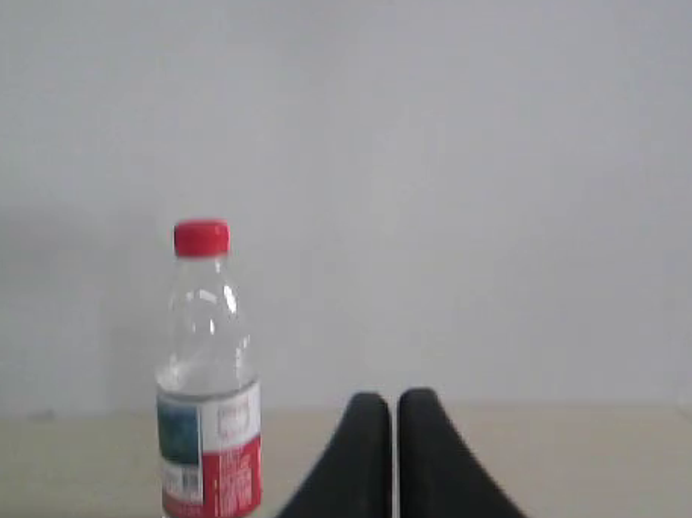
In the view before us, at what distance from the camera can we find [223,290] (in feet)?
1.465

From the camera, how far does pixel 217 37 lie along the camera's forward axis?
0.578 metres

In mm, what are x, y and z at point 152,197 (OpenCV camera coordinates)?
(-156, -50, 617)

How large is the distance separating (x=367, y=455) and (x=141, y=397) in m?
0.617

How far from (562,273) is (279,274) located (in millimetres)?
254

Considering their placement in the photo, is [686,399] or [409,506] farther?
[686,399]

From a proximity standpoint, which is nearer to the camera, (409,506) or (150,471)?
(409,506)

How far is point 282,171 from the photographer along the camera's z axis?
61.7 centimetres

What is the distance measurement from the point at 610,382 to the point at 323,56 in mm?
408

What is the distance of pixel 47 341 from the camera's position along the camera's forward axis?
654mm

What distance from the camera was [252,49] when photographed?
583mm

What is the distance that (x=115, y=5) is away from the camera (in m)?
0.568

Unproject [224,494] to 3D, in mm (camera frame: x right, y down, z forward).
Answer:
(-75, 146, 476)

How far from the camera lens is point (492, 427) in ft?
2.230

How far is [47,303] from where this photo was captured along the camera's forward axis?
64.3 centimetres

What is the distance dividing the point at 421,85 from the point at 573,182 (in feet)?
0.523
